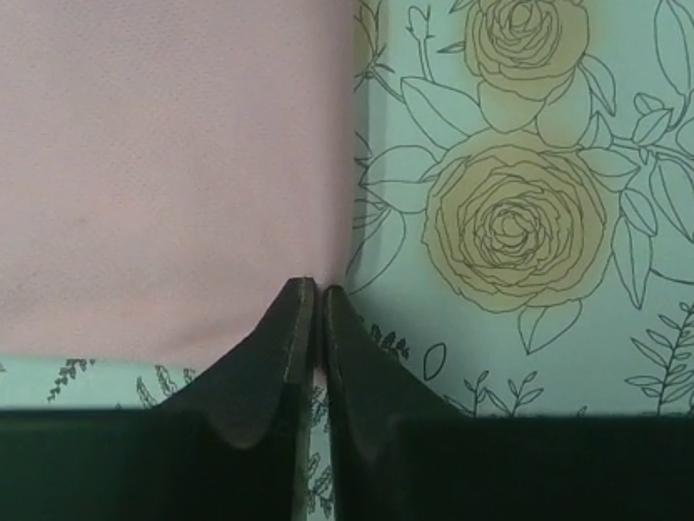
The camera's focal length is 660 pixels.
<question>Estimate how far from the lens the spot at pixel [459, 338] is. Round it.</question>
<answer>roughly 0.15 m</answer>
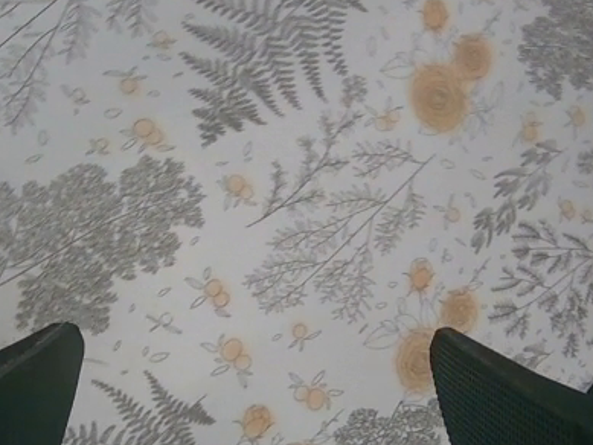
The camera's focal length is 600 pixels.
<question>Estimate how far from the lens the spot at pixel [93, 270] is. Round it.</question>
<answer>roughly 0.31 m</answer>
